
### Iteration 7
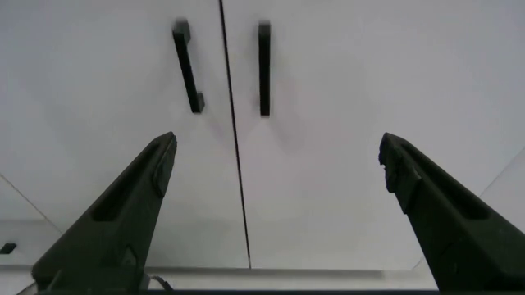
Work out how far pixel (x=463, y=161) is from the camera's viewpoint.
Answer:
Estimated at 389 mm.
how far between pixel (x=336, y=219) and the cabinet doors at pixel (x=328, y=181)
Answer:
That's roughly 116 mm.
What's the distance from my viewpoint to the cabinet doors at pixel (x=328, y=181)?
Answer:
434 mm, roughly.
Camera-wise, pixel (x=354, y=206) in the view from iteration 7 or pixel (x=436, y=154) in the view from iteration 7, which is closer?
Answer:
Pixel (x=436, y=154) in the view from iteration 7.
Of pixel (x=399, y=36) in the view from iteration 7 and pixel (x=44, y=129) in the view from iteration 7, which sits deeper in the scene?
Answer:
Pixel (x=44, y=129) in the view from iteration 7 is more distant.

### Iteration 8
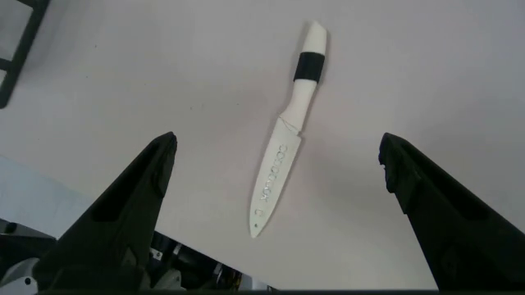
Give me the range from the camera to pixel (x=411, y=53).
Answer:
Somewhere near 228 mm.
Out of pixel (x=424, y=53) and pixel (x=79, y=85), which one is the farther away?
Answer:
Pixel (x=79, y=85).
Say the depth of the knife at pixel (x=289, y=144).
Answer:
It's 242 mm away.
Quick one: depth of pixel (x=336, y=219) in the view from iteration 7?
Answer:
It's 508 mm away.

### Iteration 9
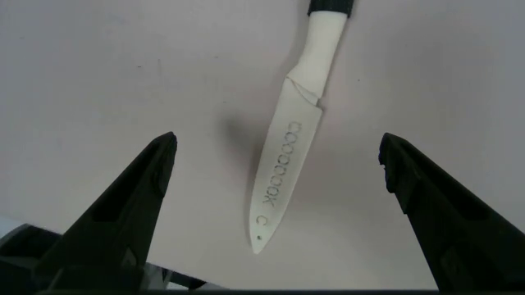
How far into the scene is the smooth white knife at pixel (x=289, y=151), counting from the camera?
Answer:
It's 167 mm away.
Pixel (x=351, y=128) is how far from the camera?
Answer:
Approximately 164 mm.

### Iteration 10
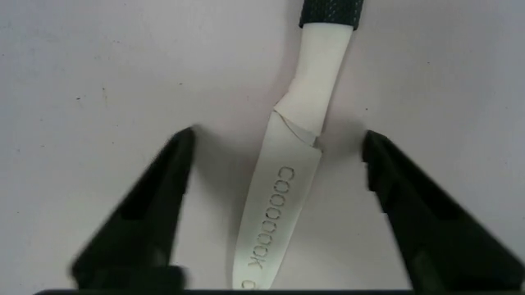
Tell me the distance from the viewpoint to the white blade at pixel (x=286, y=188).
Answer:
126 mm from the camera.
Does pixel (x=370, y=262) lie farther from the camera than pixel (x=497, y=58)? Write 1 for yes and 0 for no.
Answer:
1
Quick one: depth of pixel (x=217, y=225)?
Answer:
About 133 mm.

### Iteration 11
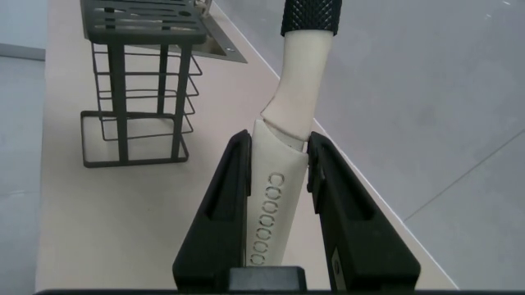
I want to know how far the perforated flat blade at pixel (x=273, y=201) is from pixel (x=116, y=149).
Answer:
~366 mm
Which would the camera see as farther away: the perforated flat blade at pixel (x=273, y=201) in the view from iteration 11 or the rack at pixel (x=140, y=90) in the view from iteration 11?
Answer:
the rack
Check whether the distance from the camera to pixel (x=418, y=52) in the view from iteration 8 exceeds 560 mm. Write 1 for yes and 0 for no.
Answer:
0
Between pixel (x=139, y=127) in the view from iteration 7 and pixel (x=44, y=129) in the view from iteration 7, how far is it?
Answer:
It comes to 139 mm.
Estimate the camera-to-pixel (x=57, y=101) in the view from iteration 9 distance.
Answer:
It's roughly 165 mm from the lens.
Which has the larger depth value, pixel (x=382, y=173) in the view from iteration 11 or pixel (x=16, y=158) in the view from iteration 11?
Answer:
I'd go with pixel (x=16, y=158) in the view from iteration 11.
